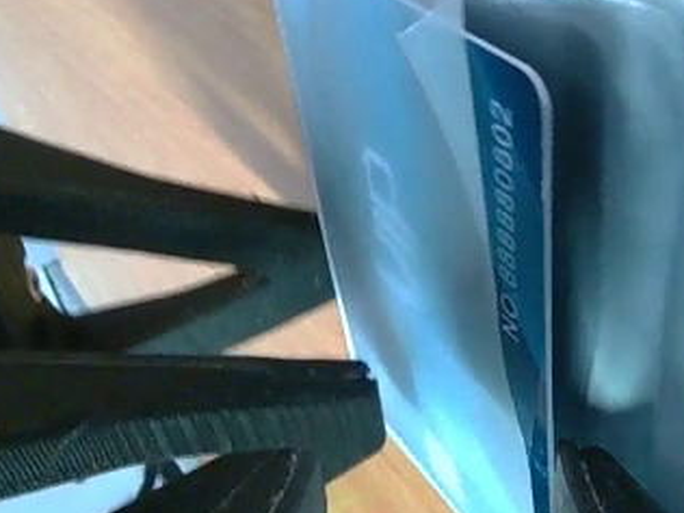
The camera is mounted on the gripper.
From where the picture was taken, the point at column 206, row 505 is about 12 cm away.
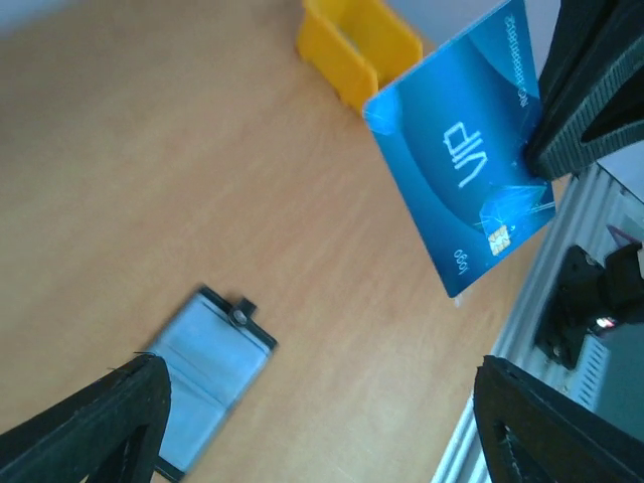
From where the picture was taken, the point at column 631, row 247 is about 48 cm away.
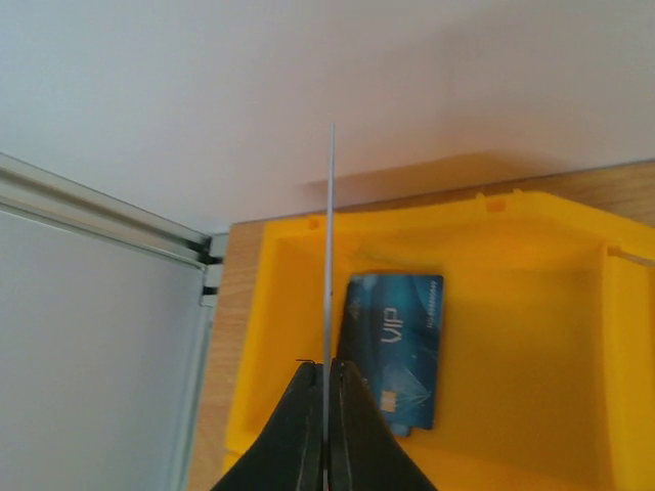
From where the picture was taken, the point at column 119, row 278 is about 35 cm away.
